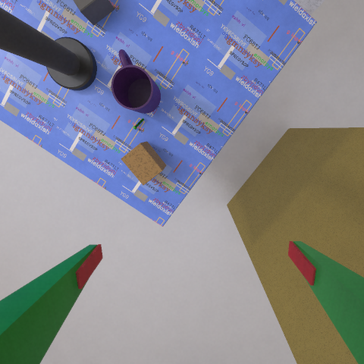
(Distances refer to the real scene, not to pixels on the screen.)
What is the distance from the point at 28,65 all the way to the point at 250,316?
169.1cm

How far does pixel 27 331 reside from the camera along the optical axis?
71mm

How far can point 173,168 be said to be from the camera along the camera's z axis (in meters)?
0.473

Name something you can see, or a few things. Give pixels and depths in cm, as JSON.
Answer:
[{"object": "box", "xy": [144, 162], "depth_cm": 41.0}, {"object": "mug", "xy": [134, 87], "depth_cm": 43.5}, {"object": "bolt", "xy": [137, 124], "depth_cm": 45.0}]

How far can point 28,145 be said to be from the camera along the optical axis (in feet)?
4.034

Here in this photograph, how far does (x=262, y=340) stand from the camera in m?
1.471

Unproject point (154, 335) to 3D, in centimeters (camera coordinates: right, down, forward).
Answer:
(-18.3, 105.7, 150.2)

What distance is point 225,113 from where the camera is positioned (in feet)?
1.444

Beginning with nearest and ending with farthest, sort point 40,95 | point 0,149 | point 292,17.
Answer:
point 292,17 < point 40,95 < point 0,149

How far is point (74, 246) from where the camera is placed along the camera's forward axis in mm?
1368

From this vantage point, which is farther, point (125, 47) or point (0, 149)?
point (0, 149)

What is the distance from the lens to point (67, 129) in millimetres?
466

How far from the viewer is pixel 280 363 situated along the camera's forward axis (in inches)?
59.59

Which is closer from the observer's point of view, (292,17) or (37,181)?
(292,17)

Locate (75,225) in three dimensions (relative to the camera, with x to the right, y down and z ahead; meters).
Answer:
(-0.638, 0.262, 1.332)

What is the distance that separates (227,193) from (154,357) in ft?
4.304

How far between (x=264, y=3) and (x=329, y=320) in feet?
1.974

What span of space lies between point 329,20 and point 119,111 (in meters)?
1.190
